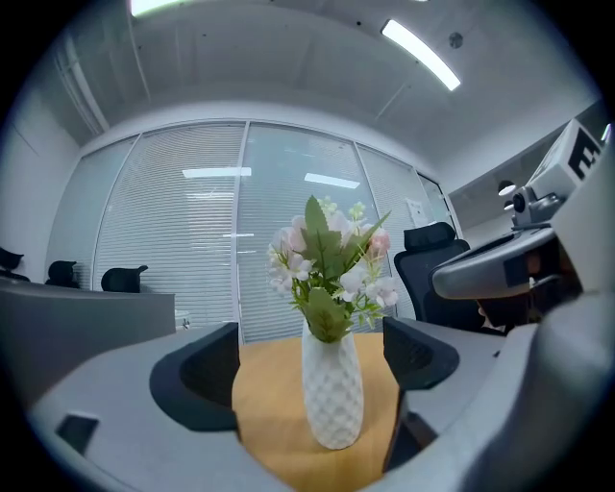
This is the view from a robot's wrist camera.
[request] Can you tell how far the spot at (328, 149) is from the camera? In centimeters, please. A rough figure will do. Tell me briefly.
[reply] The z-distance from the camera to the spot at (328, 149) is 117 cm.
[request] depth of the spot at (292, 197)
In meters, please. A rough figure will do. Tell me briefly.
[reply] The camera sees the spot at (292, 197) at a depth of 0.92 m.
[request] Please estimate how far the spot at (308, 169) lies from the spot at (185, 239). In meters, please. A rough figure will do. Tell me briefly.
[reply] The estimated distance from the spot at (185, 239) to the spot at (308, 169) is 0.95 m.
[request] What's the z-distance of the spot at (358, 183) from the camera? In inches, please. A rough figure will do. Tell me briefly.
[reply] The camera sees the spot at (358, 183) at a depth of 46 in.
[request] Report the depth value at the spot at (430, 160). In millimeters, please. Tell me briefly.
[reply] The estimated depth of the spot at (430, 160) from the camera is 2066 mm.
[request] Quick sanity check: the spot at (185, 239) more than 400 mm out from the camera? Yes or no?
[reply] Yes.
